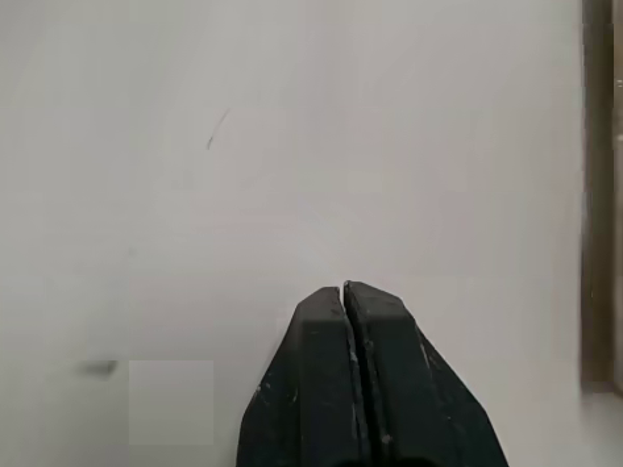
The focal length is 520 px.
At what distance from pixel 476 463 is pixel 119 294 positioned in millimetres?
71

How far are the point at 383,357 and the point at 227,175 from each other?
0.215ft

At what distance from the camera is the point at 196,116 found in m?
0.123

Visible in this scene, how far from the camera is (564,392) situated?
0.118m

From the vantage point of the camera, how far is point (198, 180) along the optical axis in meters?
0.116

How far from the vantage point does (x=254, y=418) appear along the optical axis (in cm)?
6.3

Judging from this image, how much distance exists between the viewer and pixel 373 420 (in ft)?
0.203

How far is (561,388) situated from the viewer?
4.67 inches

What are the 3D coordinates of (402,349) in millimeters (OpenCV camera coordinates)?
(12, 16, 70)

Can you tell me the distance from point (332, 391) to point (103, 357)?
5.0cm

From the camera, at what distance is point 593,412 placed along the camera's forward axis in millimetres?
119

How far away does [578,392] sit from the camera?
120 mm

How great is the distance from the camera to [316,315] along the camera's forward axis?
79mm

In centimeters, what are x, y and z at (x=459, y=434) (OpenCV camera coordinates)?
(1.7, 2.4, 6.1)

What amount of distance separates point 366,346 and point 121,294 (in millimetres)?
53

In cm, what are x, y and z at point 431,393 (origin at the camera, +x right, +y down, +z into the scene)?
(1.5, 2.0, 6.4)
